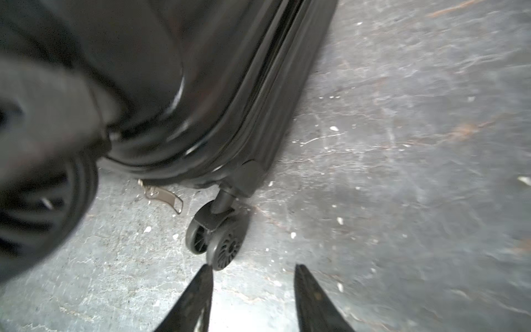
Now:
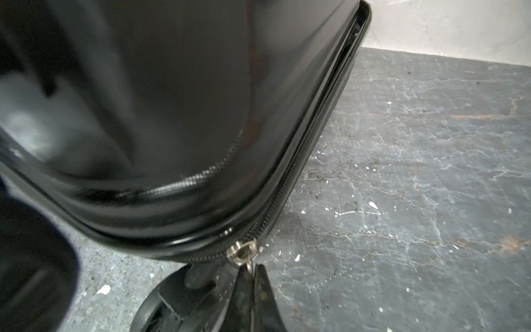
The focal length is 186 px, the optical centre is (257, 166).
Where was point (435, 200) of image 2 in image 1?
[394, 109]
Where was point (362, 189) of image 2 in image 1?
[325, 117]
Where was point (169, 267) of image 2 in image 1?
[183, 208]
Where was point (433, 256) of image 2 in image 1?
[383, 158]
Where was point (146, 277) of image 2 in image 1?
[170, 217]
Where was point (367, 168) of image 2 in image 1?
[331, 97]
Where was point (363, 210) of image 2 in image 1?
[325, 135]
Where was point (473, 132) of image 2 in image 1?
[449, 26]
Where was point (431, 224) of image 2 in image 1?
[386, 131]
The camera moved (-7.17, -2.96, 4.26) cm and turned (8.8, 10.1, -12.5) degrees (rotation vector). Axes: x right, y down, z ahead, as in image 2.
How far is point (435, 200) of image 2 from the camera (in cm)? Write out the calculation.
Same point in image 1: (394, 109)
Lens distortion: small
Corrected for the turn = (394, 109) rotated by (-8.8, -10.1, 12.5) degrees = (352, 167)
Disparity in x = 352 − 435 = -83 px
Pixels from centre = 352 − 257 = 95 px
Depth = (focal length × move right − pixels from centre × move ahead) / disparity = (186 × (-7.17) − 95 × 4.26) / (-83) = (-1333.62 − 404.7) / (-83) = -1738.32 / (-83) = 20.9 cm
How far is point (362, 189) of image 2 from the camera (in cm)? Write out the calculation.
Same point in image 1: (325, 117)
Lens distortion: small
Corrected for the turn = (325, 117) rotated by (-8.8, -10.1, 12.5) degrees = (294, 159)
Disparity in x = 294 − 362 = -68 px
Pixels from centre = 294 − 257 = 37 px
Depth = (focal length × move right − pixels from centre × move ahead) / disparity = (186 × (-7.17) − 37 × 4.26) / (-68) = (-1333.62 − 157.62) / (-68) = -1491.24 / (-68) = 21.9 cm
